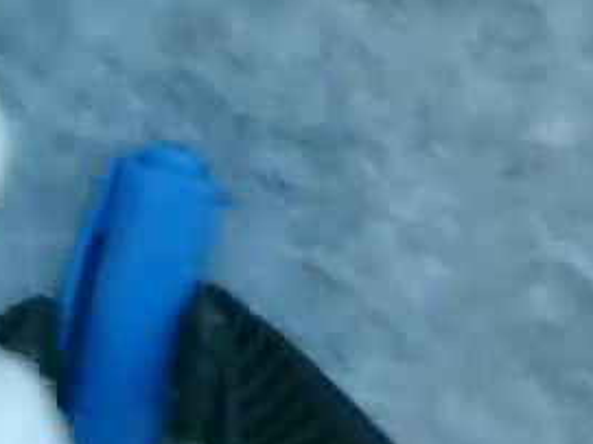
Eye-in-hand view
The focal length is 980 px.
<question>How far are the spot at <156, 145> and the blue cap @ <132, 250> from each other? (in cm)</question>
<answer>1.4 cm</answer>
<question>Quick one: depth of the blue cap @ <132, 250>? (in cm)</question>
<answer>11.1 cm</answer>
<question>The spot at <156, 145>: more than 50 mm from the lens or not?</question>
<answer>yes</answer>
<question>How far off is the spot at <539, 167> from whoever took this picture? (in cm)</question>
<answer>11.9 cm</answer>
